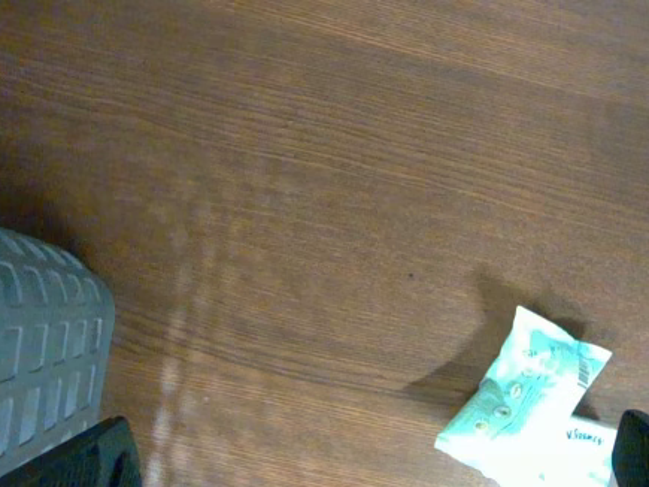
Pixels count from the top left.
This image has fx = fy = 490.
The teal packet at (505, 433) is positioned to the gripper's right.
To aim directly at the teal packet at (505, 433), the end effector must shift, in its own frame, down.
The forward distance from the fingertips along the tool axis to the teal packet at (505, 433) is 18 cm.
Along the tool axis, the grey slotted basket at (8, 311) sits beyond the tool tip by 12 cm.
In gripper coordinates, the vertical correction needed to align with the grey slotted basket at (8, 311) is 4 cm down.
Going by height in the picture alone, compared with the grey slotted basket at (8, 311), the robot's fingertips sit lower.
